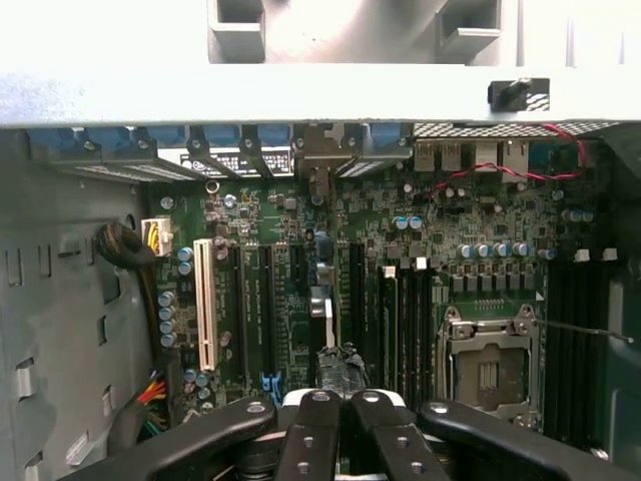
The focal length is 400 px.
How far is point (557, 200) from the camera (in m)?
0.277
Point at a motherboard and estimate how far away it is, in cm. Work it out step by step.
Position in the image: (408, 265)
Edge pixels: (157, 265), (547, 284)
Size in pixels = √((547 − 157)² + (284 − 265)²) = 390 px
Physical size ≈ 27.4 cm
Depth = focal length × physical size / size in pixels = 400 × 27.4 / 390 = 28.1 cm
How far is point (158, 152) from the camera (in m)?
0.156
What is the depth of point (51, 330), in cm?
16.5
